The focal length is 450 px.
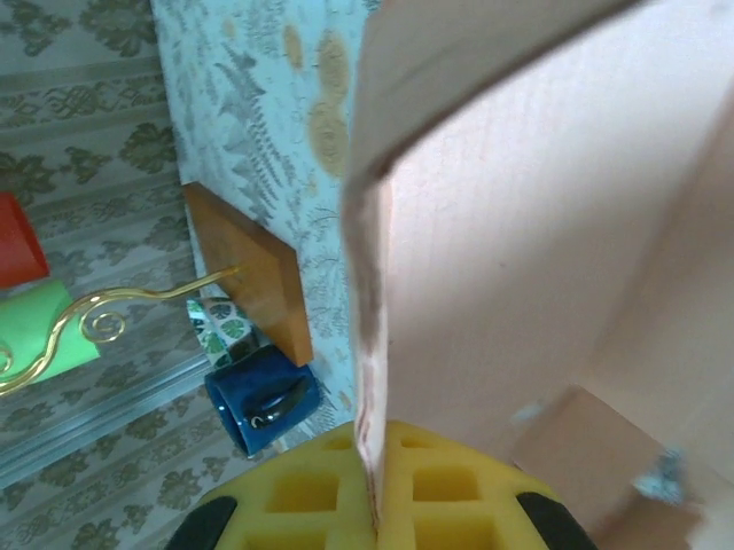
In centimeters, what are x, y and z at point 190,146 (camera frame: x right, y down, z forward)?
(-18.7, -13.4, 46.5)

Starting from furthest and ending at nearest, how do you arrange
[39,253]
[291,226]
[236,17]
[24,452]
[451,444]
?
[24,452] > [39,253] > [291,226] > [236,17] > [451,444]

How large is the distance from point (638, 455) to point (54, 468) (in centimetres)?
88.7

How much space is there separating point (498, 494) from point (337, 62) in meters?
0.219

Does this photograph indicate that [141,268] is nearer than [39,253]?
No

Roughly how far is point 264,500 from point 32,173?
52.5 centimetres

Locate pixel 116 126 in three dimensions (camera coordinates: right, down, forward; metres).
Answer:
(-0.269, -0.157, 0.469)

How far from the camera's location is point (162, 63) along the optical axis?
0.437 meters

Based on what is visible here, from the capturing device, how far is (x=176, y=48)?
0.392 m

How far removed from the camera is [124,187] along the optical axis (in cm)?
52.5

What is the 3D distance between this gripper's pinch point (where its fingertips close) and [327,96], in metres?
0.204

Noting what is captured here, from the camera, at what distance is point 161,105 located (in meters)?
0.483

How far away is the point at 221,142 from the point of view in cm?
39.4

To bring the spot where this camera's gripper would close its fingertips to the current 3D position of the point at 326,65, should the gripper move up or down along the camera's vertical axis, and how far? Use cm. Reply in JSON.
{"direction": "up", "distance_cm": 14.6}

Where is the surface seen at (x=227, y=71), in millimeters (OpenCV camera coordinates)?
(-106, -151, 331)

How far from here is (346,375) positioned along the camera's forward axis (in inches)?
14.81

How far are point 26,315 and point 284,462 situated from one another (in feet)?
1.327

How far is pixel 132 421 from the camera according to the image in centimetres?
80.9

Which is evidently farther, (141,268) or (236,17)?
(141,268)

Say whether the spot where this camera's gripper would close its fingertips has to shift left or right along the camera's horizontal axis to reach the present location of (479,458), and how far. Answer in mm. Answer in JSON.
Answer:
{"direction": "right", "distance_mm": 17}

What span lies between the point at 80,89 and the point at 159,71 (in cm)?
7.6

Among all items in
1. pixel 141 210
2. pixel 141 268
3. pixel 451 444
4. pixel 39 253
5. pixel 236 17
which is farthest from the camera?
pixel 141 268

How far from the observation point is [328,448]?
78 mm

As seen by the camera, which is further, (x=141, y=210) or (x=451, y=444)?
(x=141, y=210)

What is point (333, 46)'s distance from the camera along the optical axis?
22.6cm

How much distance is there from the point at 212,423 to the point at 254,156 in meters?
0.644

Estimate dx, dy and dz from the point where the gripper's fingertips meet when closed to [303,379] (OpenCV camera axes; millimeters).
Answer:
(-65, 64, 332)
